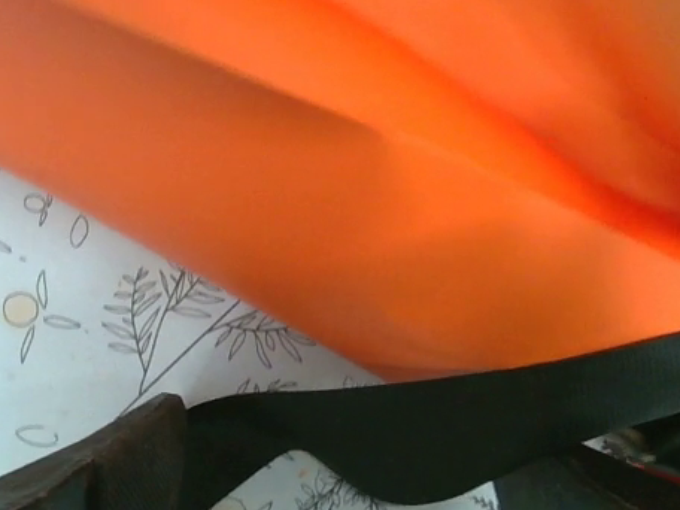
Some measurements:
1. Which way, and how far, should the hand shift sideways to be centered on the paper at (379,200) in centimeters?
0.8 right
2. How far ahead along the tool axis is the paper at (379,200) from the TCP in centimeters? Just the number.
1.0
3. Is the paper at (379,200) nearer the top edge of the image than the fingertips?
yes
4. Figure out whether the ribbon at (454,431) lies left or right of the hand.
right
